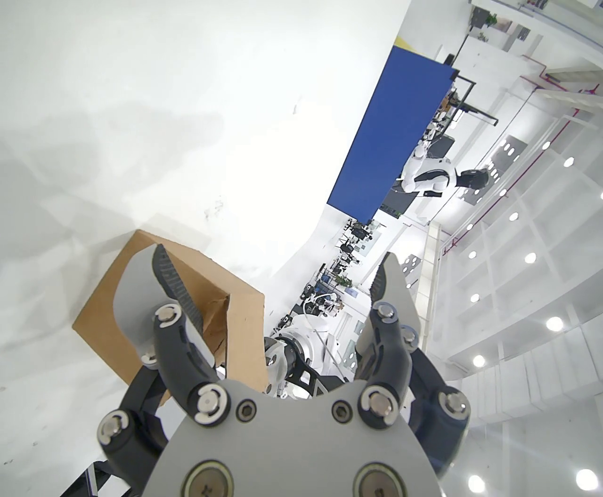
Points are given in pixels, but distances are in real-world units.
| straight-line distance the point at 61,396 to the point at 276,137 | 11.6 inches |
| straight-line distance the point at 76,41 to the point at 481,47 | 329.1 inches |
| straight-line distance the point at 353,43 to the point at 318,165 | 6.7 inches |
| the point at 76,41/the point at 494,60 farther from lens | The point at 494,60 |
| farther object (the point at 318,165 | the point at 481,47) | The point at 481,47 |
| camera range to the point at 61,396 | 6.2 inches |
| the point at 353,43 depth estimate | 10.1 inches |
